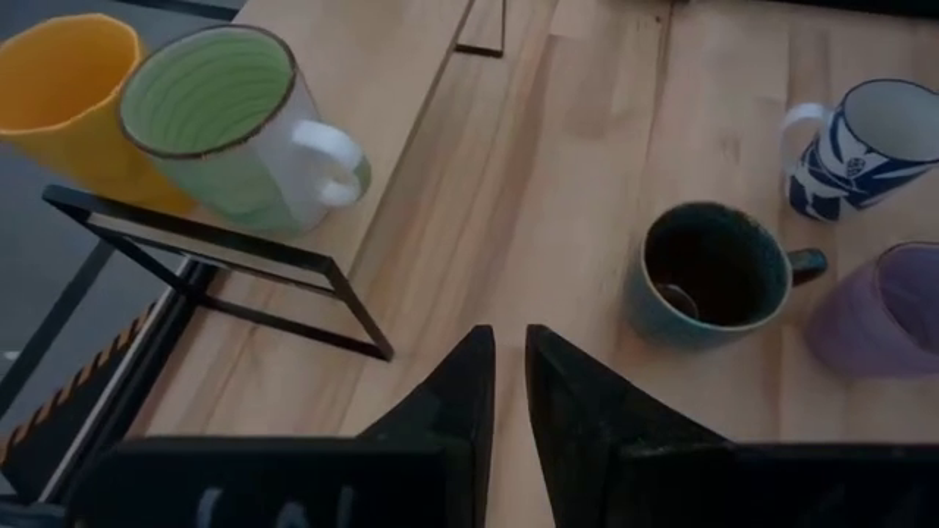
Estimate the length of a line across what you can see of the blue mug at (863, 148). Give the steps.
Physical span ≈ 9.5 cm
Edges: (845, 95), (881, 200)
Span in pixels = √((881 - 845)² + (200 - 95)²) = 111 px
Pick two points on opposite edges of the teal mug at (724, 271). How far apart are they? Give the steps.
Physical span ≈ 10.5 cm
Edges: (686, 348), (752, 217)
Span in pixels = √((752 - 686)² + (348 - 217)²) = 147 px
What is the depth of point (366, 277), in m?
0.458
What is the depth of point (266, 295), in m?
0.457
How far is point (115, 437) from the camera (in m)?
0.398
